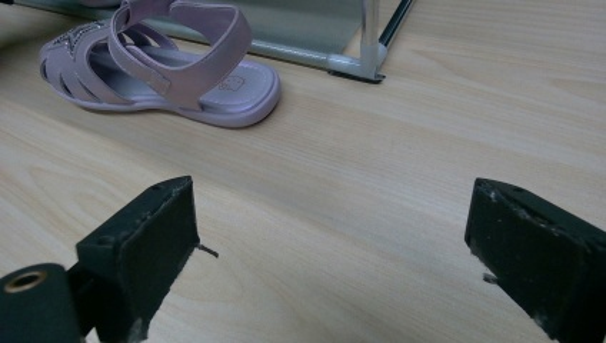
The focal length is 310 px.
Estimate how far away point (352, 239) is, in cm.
15.1
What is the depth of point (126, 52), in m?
0.162
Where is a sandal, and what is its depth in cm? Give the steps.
Pixel: (110, 77)
Edges: (49, 42), (274, 72)
Span in pixels = √((274 - 49)² + (72 - 42)²) = 227 px
Physical span ≈ 15.6 cm
Distance from the camera = focal length × physical span / span in pixels = 310 × 15.6 / 227 = 21.3 cm
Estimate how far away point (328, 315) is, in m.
0.133
